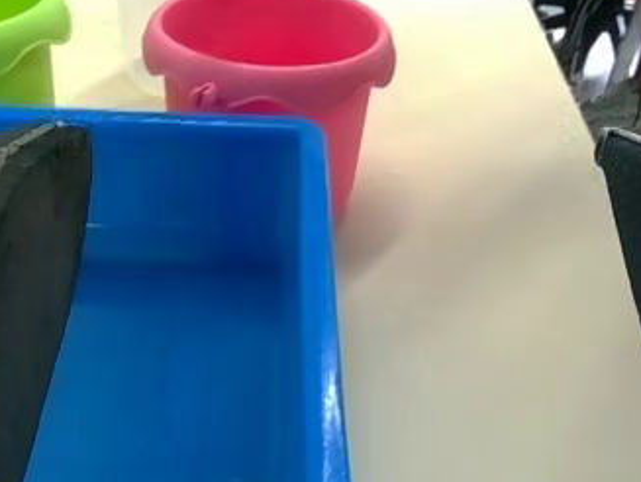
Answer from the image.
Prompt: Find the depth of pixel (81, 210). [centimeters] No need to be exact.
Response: 9 centimetres.

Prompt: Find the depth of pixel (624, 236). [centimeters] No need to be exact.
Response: 10 centimetres.

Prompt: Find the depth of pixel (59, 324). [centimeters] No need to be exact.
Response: 9 centimetres.

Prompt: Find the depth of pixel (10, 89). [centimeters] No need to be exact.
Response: 33 centimetres.

